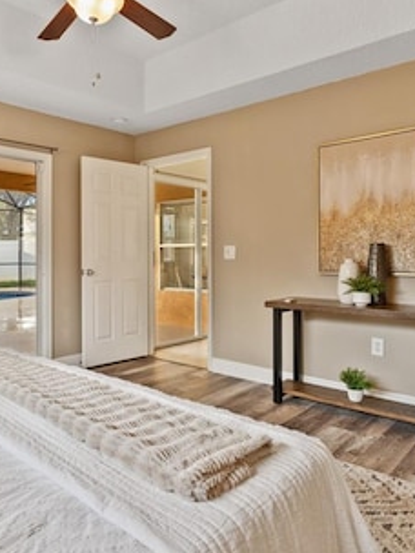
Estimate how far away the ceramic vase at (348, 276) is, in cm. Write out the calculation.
Endpoints: (352, 258), (341, 303)
Actual size ≈ 33.3 cm
Size in the image = sqrt((352 - 341)^2 + (303 - 258)^2) = 46 px
Focal length ≈ 450 px
Distance from the camera = focal length * actual size / size in the image = 450 * 33.3 / 46 = 325.8 cm
